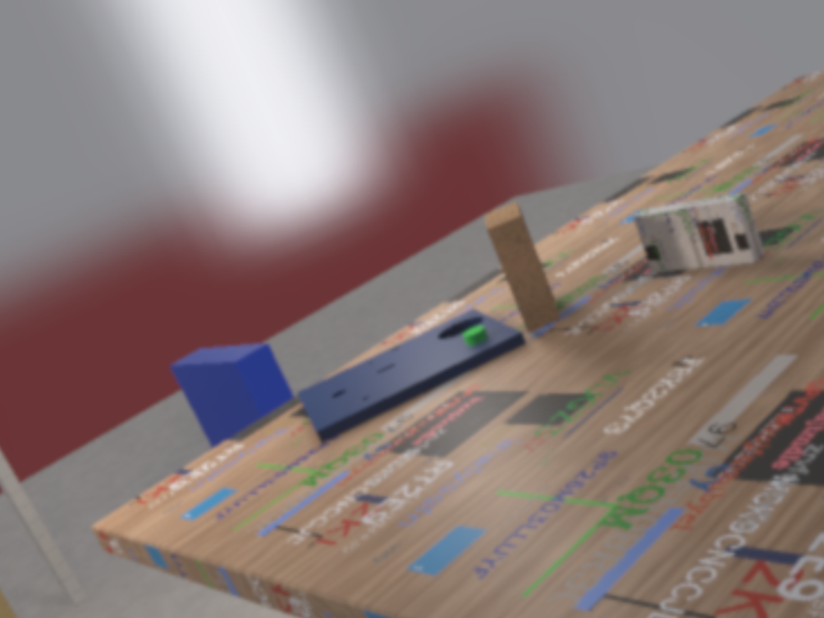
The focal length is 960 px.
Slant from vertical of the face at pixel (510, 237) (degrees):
1
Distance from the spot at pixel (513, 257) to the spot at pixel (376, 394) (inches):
7
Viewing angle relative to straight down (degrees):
78
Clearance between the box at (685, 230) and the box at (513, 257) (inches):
4
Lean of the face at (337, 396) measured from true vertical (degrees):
90
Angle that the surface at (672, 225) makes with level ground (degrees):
90
